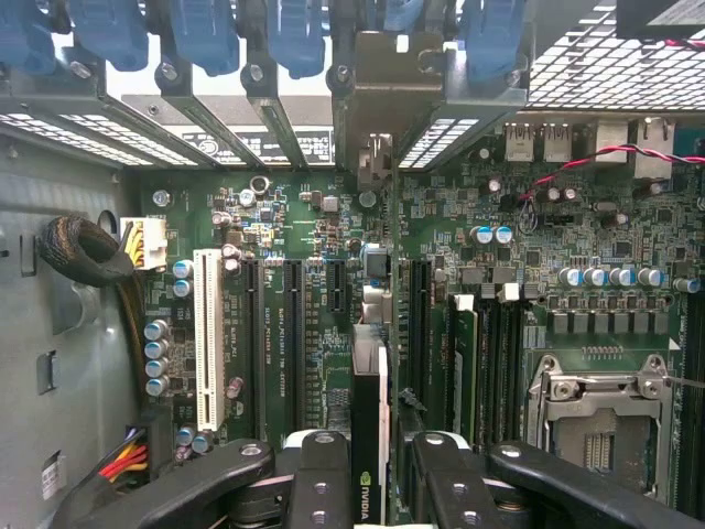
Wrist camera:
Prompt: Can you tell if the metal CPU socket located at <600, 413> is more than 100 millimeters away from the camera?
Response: Yes

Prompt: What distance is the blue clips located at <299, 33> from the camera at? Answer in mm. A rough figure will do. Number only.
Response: 90

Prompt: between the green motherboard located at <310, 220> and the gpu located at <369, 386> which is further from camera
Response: green motherboard

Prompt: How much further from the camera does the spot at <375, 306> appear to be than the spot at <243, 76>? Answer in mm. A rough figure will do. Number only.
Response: 53

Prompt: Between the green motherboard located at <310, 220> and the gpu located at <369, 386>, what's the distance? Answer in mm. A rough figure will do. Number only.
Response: 110

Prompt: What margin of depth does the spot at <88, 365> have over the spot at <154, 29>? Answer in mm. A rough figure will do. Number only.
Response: 84

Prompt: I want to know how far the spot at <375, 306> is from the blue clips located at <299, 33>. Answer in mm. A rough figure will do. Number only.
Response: 91

